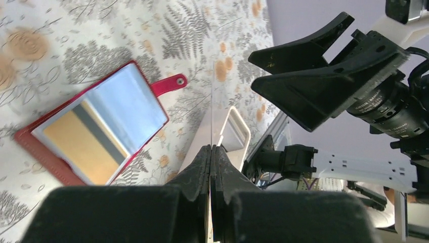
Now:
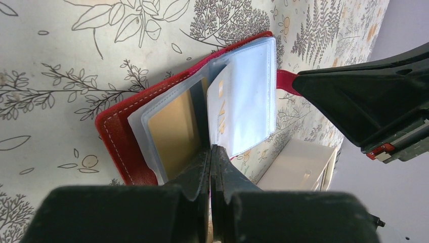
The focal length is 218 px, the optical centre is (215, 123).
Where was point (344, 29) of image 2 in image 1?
[215, 21]
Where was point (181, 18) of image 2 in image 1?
[58, 77]
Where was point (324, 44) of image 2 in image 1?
[199, 40]
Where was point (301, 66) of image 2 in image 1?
[181, 63]
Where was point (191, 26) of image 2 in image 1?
[67, 78]
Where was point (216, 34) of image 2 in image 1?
[89, 75]
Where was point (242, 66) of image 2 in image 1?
[116, 85]
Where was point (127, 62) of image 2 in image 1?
[35, 111]
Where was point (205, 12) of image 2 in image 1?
[73, 67]
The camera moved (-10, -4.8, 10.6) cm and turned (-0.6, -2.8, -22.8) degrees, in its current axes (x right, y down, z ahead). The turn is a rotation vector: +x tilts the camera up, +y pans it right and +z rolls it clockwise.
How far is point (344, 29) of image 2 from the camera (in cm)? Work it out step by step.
Match in image 1: (215, 21)
Lens distortion: small
With the camera's turn undone = (215, 21) rotated by (0.6, 2.8, 22.8) degrees = (266, 28)
Shift in x = 266 − 344 = -78 px
Pixels from centre = 266 − 215 = 51 px
Depth = (focal length × move right − pixels from centre × move ahead) / shift = (218 × (-10) − 51 × 10.6) / (-78) = (-2180 − 540.6) / (-78) = -2720.6 / (-78) = 34.9 cm
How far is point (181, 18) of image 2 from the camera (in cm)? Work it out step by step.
Match in image 1: (58, 77)
Lens distortion: small
With the camera's turn undone = (58, 77) rotated by (0.6, 2.8, 22.8) degrees = (102, 22)
Shift in x = 102 − 181 = -79 px
Pixels from centre = 102 − 215 = -113 px
Depth = (focal length × move right − pixels from centre × move ahead) / shift = (218 × (-10) − (-113) × 10.6) / (-79) = (-2180 − (-1197.8)) / (-79) = -982.2 / (-79) = 12.4 cm
